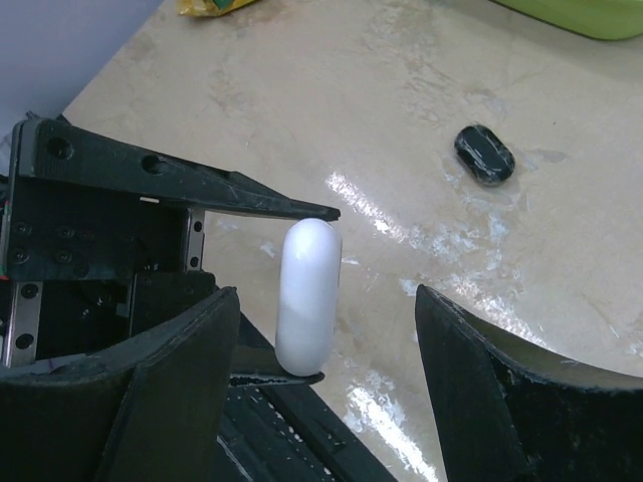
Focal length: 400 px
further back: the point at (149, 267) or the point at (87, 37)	The point at (87, 37)
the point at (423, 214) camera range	404 mm
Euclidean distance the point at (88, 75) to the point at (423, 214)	562 mm
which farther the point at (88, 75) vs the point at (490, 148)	The point at (88, 75)
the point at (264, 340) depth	417 mm
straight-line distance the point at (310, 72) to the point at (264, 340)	322 mm
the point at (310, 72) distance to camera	481 mm
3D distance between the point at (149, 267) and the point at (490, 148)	320 mm
